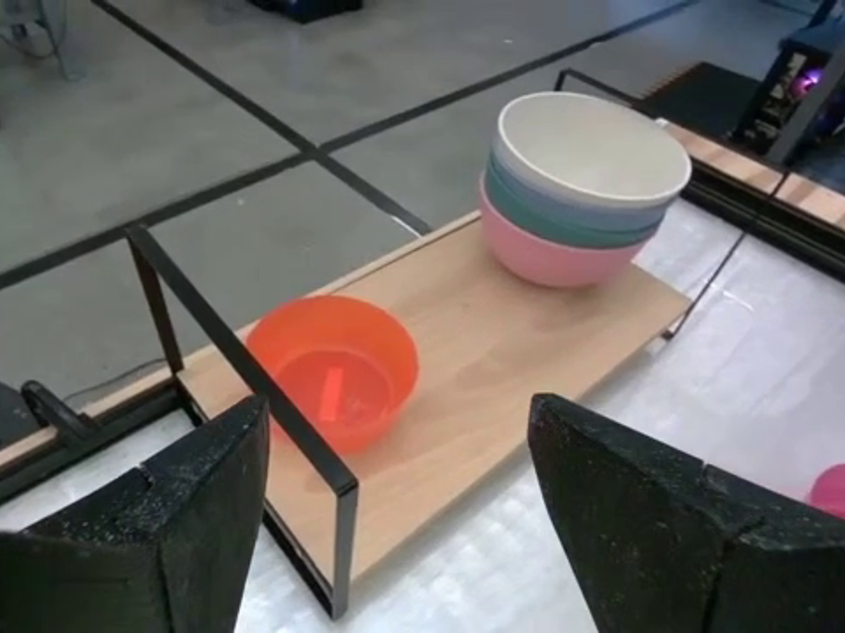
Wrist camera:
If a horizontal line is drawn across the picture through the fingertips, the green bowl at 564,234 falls above it.
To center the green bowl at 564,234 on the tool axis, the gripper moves 15.2 centimeters right and 3.0 centimeters down.
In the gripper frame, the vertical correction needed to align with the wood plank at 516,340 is 11.7 centimeters down.
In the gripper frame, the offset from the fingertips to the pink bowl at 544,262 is 14.7 centimeters right, 5.7 centimeters down and 35.5 centimeters forward.
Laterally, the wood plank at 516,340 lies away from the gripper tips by 12.5 centimeters right.
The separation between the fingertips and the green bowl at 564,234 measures 36.6 centimeters.
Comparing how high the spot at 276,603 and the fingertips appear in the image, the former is lower.
